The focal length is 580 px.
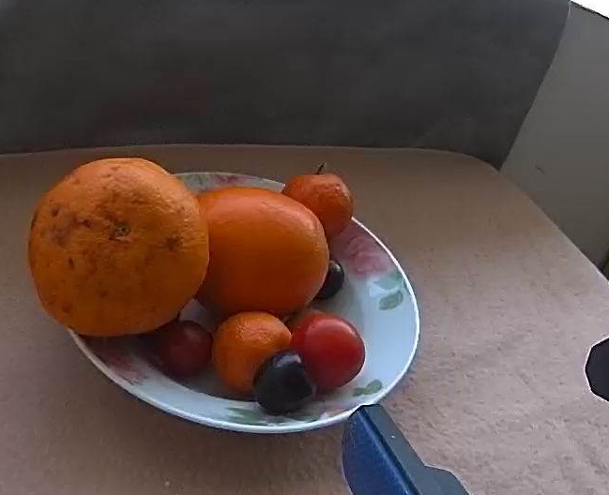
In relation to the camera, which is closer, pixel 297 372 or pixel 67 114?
pixel 297 372

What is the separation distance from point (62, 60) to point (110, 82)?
3.5 cm

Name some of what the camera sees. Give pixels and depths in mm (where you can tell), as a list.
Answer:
- big rough orange (118, 247): 200 mm
- smooth orange (267, 250): 255 mm
- dark red fruit (183, 343): 244 mm
- little orange (320, 202)
- red tomato (327, 352): 234 mm
- plate (392, 323): 285 mm

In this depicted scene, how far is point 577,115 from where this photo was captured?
0.559 m

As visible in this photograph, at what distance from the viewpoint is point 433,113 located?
46.9 cm

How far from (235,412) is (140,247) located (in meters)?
0.075

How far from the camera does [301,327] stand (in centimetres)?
24.1

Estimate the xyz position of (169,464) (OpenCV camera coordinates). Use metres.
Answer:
(-0.052, 0.088, 0.217)

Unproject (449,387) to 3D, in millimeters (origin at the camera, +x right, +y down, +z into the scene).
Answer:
(80, 72, 294)

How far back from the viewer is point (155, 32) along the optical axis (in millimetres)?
315

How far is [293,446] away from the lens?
24.0 centimetres

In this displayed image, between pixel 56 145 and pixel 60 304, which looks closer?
pixel 60 304

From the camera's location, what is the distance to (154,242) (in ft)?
0.672

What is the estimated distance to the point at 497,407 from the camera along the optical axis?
288 mm

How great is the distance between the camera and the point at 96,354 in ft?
0.703

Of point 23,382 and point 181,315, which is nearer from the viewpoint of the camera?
point 23,382

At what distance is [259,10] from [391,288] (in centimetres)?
18.7

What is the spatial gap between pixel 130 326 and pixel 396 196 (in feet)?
0.860
